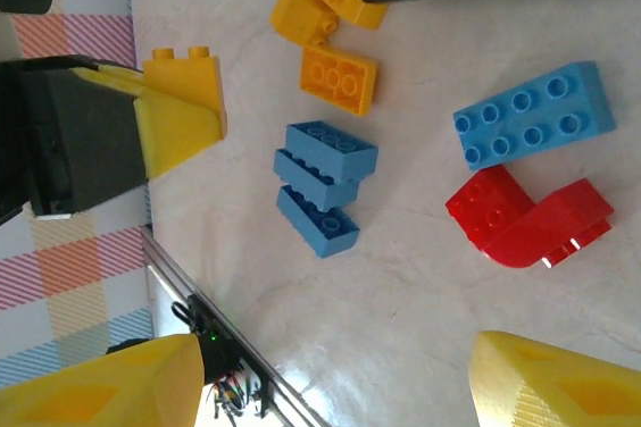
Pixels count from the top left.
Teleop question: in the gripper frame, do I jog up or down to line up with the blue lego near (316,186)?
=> down
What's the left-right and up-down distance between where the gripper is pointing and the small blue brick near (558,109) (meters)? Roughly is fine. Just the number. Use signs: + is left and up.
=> (-0.10, 0.02)
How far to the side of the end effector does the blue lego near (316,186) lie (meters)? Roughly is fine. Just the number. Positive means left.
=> 0.01
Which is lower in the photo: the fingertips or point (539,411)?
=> point (539,411)
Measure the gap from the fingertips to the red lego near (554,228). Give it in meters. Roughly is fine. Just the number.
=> 0.13
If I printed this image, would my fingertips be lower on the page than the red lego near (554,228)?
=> yes
